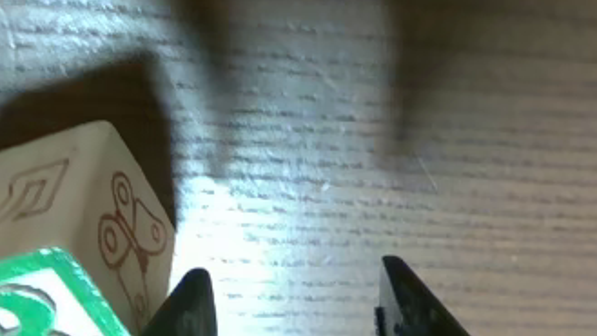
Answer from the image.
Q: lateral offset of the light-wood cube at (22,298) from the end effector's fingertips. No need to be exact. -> 0.04m to the left
